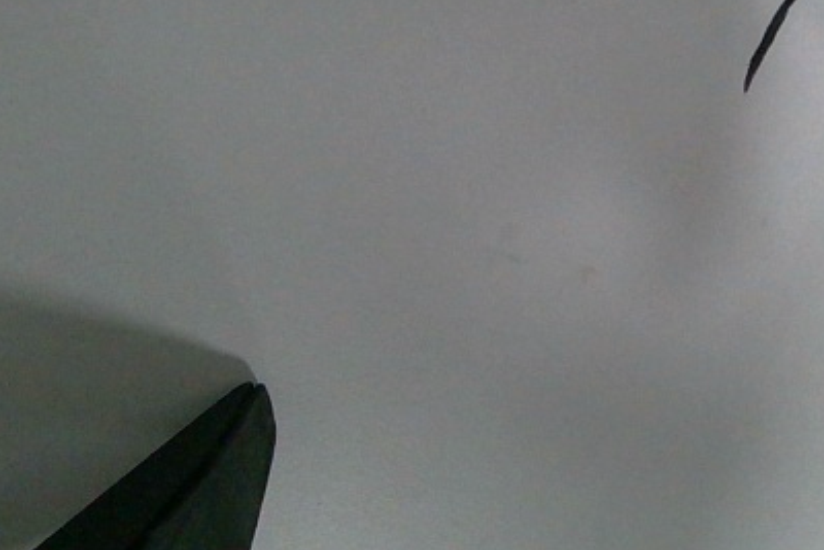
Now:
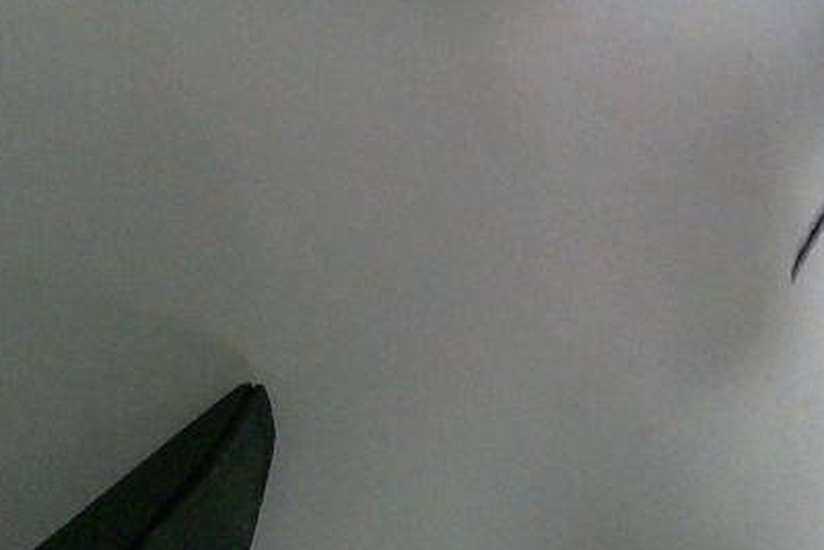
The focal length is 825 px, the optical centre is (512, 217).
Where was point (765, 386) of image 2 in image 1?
[722, 206]
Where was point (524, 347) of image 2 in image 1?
[447, 197]
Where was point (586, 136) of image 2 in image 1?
out of view
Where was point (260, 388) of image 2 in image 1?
on the gripper
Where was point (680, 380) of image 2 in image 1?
[629, 210]
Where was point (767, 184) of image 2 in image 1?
out of view
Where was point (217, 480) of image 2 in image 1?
on the gripper
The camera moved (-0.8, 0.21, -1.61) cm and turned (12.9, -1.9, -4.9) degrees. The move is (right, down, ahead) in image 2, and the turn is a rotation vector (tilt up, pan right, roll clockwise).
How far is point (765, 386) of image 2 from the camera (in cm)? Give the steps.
Same point in image 1: (722, 206)
Lens distortion: small
Corrected for the turn = (722, 206) rotated by (-12.9, 1.9, 4.9) degrees = (749, 415)
Shift in y = 415 - 386 = 29 px
Pixels from centre = 415 - 217 = 198 px
Depth = (focal length · move down - pixels from centre · move ahead) / shift = (825 · 0.21 - 198 · (-1.61)) / 29 = (173.25 - (-318.78)) / 29 = 492.03 / 29 = 17.0 cm
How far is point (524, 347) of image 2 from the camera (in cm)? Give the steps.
Same point in image 1: (447, 197)
Lens distortion: small
Corrected for the turn = (447, 197) rotated by (-12.9, 1.9, 4.9) degrees = (467, 380)
Shift in x = 467 - 524 = -57 px
Pixels from centre = 467 - 512 = -45 px
Depth = (focal length · move right - pixels from centre · move ahead) / shift = (825 · (-0.8) - (-45) · (-1.61)) / (-57) = (-660 - 72.45) / (-57) = -732.45 / (-57) = 12.9 cm
